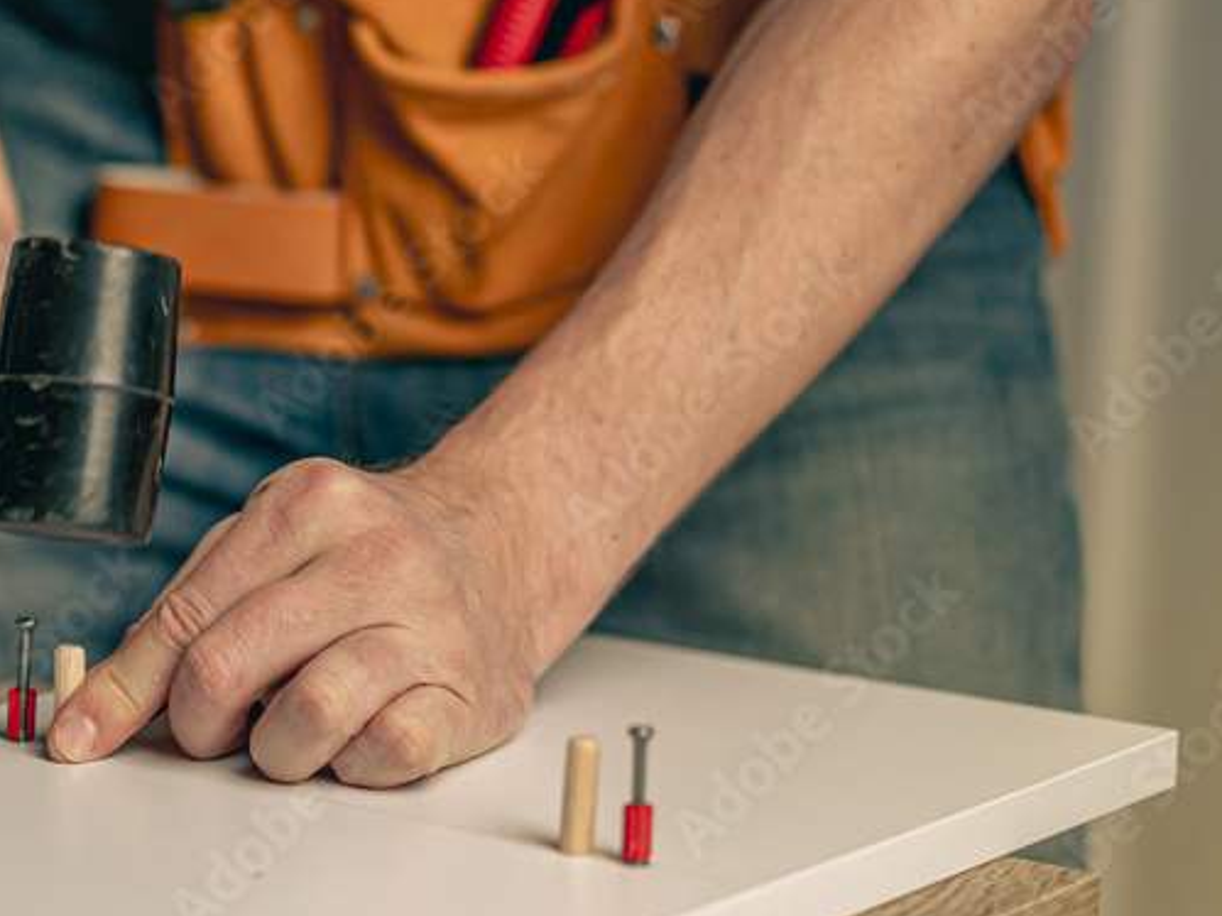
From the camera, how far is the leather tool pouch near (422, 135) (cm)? 121.3 cm
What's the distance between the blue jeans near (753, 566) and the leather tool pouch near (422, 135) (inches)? 7.8 in
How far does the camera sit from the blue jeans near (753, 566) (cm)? 120.4 cm
